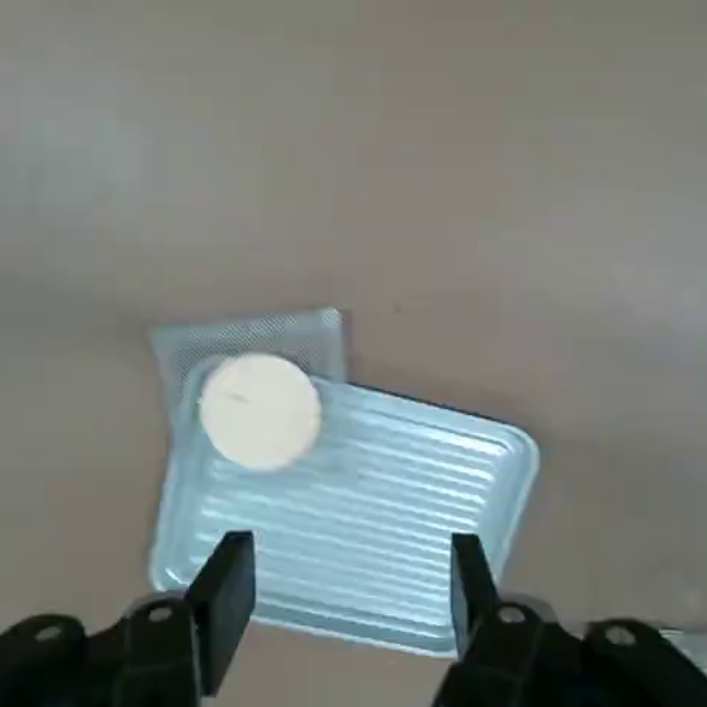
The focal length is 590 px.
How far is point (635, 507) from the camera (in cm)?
45.7
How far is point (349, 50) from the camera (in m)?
0.373
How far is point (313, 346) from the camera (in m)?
0.416
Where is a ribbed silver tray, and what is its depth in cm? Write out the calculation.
Position in the image: (354, 525)
Endpoints: (169, 474), (509, 546)
Apparent size = √((509 − 169)² + (546 − 474)²) = 348 px
Actual size ≈ 25.9 cm
Distance from the camera = focal length × actual size ÷ apparent size = 590 × 25.9 ÷ 348 = 43.9 cm
